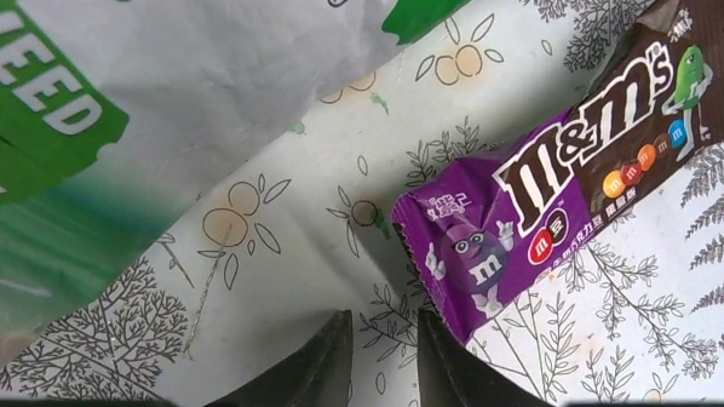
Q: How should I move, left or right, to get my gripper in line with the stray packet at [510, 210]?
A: Right
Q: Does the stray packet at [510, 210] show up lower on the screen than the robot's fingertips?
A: No
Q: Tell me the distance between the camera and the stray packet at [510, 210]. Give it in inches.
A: Approximately 4.7 inches
